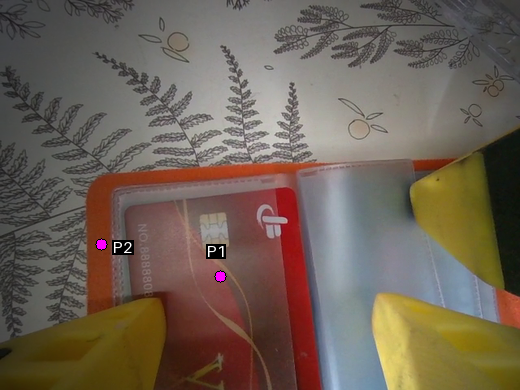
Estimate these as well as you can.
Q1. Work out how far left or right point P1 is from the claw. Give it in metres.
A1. left 0.015

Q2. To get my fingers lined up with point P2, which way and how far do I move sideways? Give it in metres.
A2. left 0.053

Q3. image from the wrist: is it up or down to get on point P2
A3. up

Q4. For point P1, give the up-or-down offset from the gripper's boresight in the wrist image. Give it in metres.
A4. up 0.006

